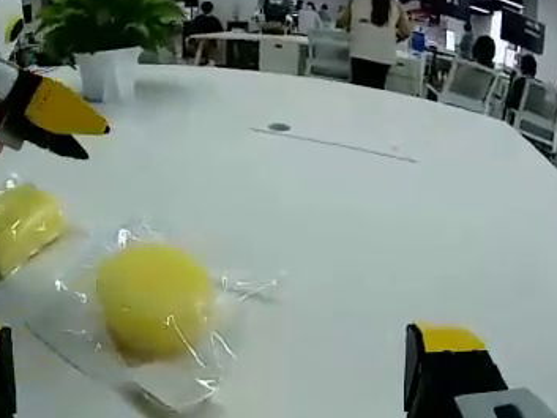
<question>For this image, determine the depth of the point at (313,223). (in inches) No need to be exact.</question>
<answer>14 inches.</answer>
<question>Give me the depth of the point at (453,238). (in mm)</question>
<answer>345 millimetres.</answer>
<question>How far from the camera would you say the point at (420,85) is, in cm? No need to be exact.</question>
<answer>290 centimetres.</answer>
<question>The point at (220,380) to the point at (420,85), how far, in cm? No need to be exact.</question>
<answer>333 centimetres.</answer>
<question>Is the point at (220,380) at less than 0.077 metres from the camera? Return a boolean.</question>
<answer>False</answer>
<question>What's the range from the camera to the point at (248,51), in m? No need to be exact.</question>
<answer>3.35 metres.</answer>
